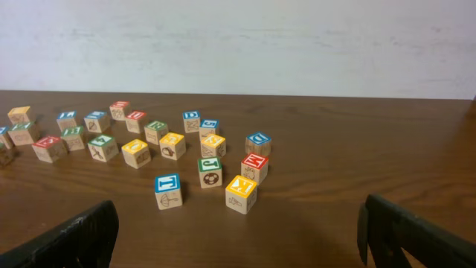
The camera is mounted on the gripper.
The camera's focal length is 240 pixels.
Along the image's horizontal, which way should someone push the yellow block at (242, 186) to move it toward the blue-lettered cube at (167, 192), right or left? Left
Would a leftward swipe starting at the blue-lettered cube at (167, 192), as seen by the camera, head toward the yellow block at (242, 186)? No
